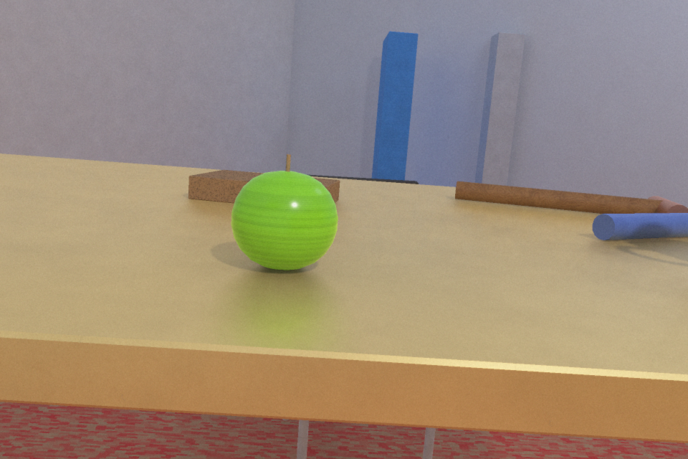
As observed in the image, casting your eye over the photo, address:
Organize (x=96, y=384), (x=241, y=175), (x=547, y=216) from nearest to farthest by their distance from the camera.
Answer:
(x=96, y=384), (x=241, y=175), (x=547, y=216)

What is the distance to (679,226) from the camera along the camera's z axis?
60.3 centimetres

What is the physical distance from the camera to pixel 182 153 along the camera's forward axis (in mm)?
3632

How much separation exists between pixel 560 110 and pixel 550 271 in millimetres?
3203

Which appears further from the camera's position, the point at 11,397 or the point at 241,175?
the point at 241,175

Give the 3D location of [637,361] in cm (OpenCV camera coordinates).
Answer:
(12.5, 5.6, 25.4)

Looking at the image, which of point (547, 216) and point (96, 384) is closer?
point (96, 384)

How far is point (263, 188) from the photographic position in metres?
0.340

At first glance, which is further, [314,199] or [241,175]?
[241,175]

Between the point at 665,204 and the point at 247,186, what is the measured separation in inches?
23.43

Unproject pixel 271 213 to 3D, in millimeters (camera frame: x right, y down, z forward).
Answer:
(-41, -9, 333)

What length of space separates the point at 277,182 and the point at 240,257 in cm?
7.1

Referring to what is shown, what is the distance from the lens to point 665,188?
3106 mm

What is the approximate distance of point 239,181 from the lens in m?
0.622

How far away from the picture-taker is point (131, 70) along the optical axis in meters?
3.246

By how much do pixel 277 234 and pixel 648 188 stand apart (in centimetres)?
326.7

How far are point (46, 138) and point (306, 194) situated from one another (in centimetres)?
296.9

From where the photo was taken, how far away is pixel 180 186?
741 mm

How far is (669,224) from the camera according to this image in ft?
1.955

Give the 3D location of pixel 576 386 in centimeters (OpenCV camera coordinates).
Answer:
(9.4, 6.3, 24.1)

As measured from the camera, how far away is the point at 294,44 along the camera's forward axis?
431.3 centimetres

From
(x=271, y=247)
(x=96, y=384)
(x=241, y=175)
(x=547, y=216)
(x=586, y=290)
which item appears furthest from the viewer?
(x=547, y=216)

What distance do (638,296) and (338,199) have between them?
15.90 inches
